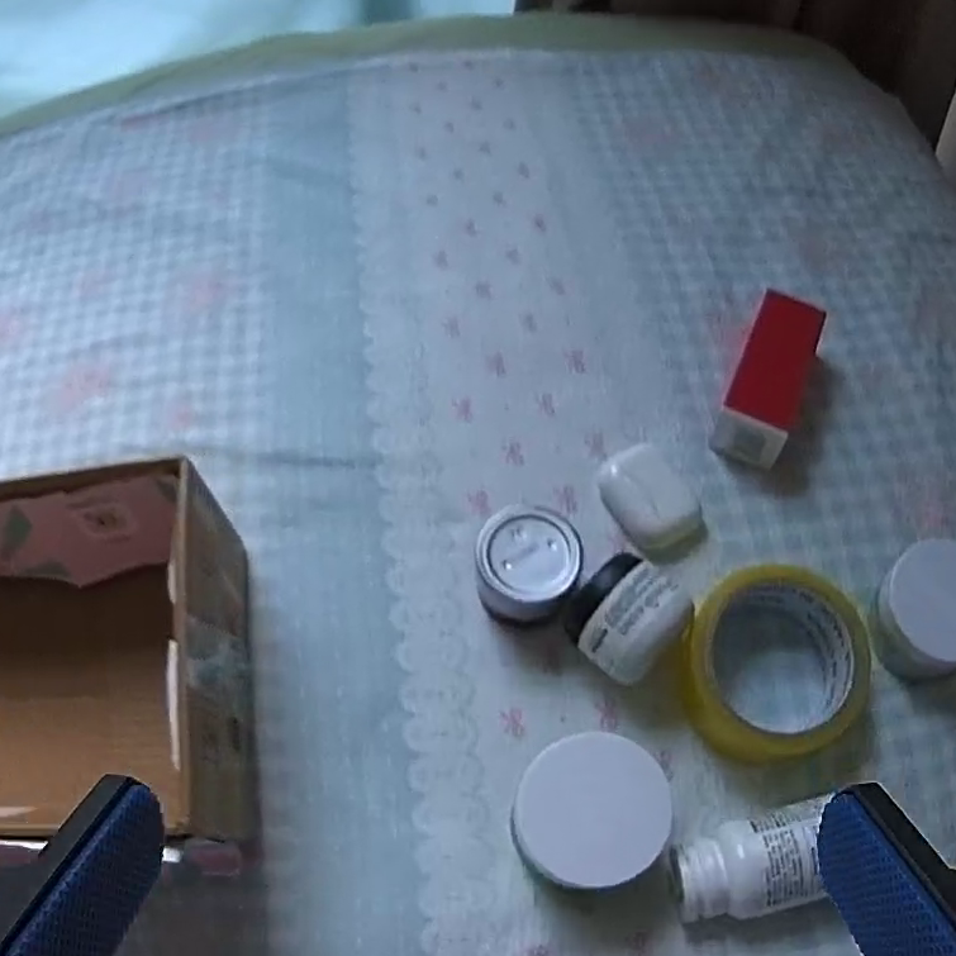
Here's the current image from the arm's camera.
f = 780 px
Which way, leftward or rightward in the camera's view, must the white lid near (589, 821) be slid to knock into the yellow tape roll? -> rightward
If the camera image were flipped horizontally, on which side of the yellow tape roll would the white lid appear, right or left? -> right
